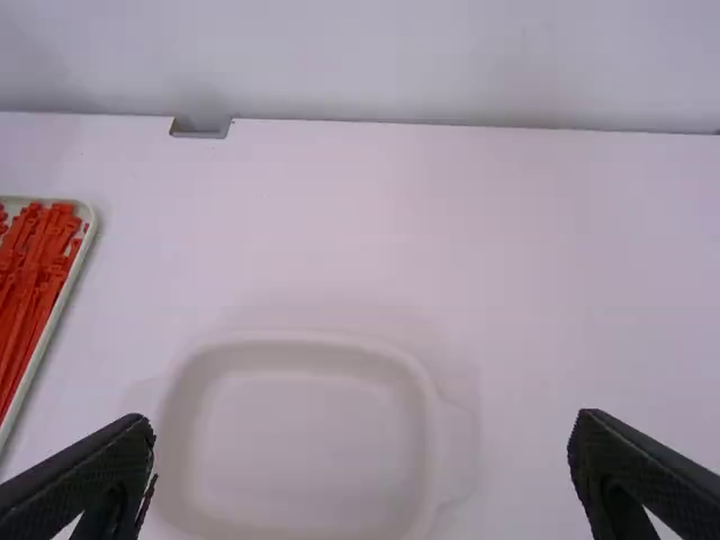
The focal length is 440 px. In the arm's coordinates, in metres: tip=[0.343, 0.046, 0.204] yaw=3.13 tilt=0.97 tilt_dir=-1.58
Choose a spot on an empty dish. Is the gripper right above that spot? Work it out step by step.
Empty dish: pixel (309, 432)
Going straight down, the gripper lands at: (372, 497)
Gap right in the picture ≈ -0.045 m
Gap up in the picture ≈ 0.043 m
Picture right, in the arm's axes = (cos(yaw), sin(yaw)) = (cos(3.13), sin(3.13)) = (-1.000, 0.012)
Picture up, in the arm's axes = (-sin(yaw), cos(yaw)) = (-0.012, -1.000)
Move = gap right × picture right + gap up × picture up = -0.045 × (-1.000, 0.012) + 0.043 × (-0.012, -1.000) = (0.044, -0.044) m
New position = tip + move = (0.343, 0.046) + (0.044, -0.044) = (0.387, 0.002) m
Length of the move = √(0.044² + (-0.044)²) = 0.062 m
Lined up (within 0.02 m)? 0.062 ≥ 0.02, so no
